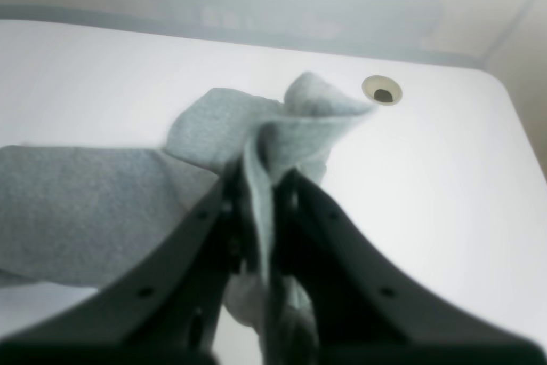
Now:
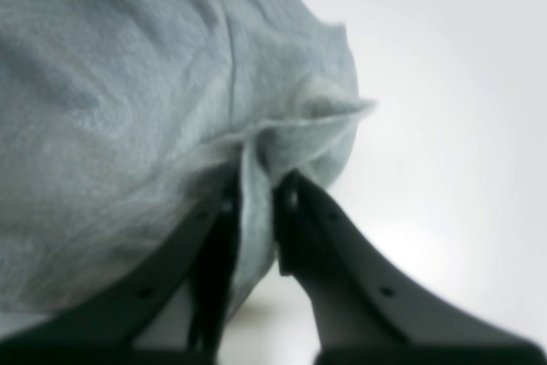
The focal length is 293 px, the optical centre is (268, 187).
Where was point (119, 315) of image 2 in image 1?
on the gripper
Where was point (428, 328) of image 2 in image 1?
on the gripper
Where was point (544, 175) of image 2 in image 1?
out of view
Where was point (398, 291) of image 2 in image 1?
on the gripper
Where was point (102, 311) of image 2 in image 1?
on the gripper
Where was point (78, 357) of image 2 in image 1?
on the gripper
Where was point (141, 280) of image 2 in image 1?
on the gripper
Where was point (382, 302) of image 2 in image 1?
on the gripper
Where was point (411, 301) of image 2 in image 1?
on the gripper
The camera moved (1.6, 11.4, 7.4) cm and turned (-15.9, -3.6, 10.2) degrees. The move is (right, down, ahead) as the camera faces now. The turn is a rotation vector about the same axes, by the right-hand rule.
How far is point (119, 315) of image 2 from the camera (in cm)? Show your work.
In image 1: it moves with the camera, so can't triangulate
Estimated depth ≈ 5.2 cm
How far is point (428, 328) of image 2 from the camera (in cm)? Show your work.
In image 1: it moves with the camera, so can't triangulate
Estimated depth ≈ 5.0 cm
